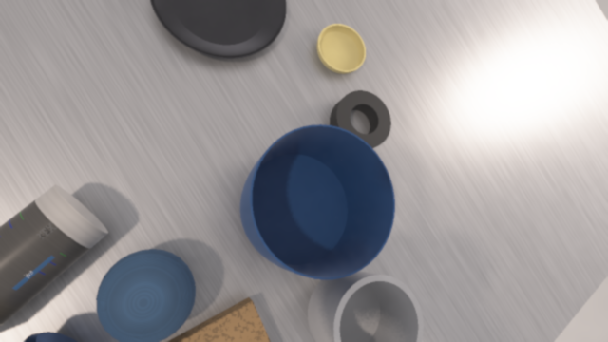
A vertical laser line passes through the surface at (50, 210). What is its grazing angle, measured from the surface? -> 73°
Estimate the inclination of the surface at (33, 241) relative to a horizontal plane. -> 4°
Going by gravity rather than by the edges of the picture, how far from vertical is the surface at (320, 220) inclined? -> 90°
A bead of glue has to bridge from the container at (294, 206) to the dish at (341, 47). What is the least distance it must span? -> 9.4 centimeters
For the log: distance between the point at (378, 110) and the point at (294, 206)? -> 13.3 centimeters
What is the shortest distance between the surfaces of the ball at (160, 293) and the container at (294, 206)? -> 5.1 centimeters
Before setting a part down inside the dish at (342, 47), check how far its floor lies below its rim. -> 0.9 centimeters
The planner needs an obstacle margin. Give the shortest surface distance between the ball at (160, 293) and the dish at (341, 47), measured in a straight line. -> 23.4 centimeters
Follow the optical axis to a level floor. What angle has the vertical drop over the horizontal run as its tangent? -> 69°
